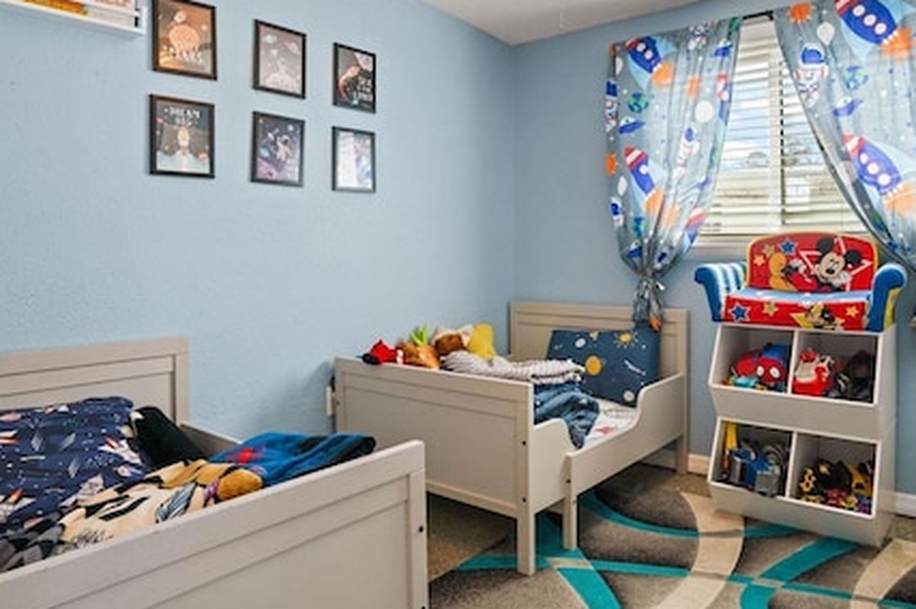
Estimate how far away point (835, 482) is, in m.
2.660
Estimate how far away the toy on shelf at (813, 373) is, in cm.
263.9
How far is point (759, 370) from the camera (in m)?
2.787
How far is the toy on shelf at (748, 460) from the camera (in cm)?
273.4
